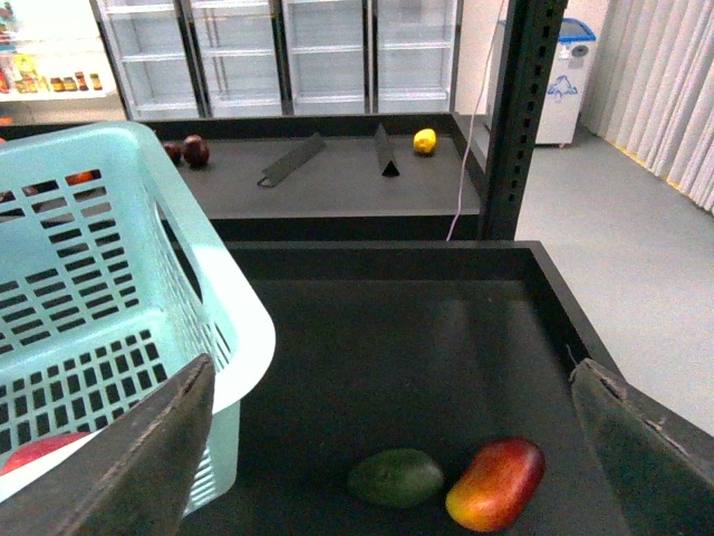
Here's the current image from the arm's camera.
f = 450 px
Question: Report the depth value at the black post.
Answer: 26.6 inches

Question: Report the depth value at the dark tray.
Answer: 28.4 inches

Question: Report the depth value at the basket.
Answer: 16.2 inches

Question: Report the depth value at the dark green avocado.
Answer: 17.8 inches

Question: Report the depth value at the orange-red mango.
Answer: 17.0 inches

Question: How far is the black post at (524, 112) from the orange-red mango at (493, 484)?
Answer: 20.8 inches

